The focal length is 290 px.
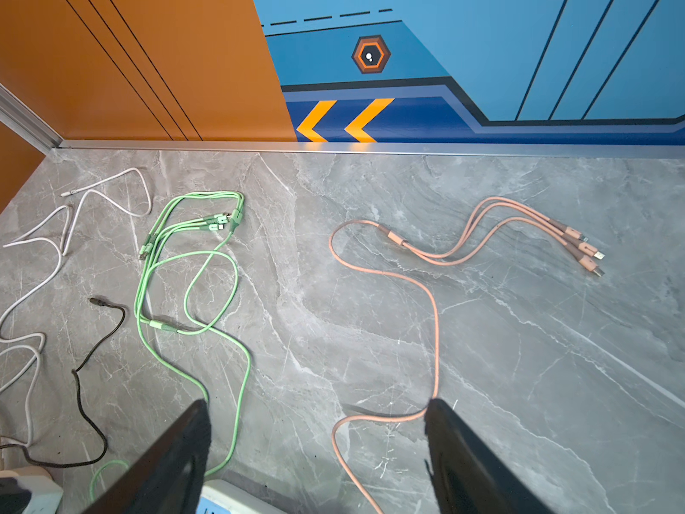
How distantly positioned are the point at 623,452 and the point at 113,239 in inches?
25.44

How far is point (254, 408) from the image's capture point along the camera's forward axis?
303 millimetres

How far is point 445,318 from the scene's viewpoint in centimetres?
32.0

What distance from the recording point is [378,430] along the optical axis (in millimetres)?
283

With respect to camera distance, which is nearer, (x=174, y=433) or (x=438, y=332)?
(x=174, y=433)

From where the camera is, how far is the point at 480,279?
0.333 m

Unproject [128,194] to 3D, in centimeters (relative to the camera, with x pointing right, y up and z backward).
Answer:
(-37.9, 10.3, -47.4)

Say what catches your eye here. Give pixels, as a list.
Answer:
- white cable [61,261]
- pink cable [436,312]

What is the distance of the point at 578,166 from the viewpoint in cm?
37.8

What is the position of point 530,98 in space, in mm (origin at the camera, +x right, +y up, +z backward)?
(231, 184, -376)

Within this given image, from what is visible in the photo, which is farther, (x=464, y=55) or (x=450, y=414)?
(x=464, y=55)

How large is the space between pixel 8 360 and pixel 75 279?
0.409 feet

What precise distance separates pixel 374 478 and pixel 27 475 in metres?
0.370

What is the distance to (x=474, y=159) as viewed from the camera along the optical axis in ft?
1.325

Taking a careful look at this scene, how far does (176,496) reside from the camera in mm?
74

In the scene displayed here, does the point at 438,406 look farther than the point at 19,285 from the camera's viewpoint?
No

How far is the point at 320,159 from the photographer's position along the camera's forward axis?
17.51 inches

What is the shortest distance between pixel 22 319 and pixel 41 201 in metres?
0.241
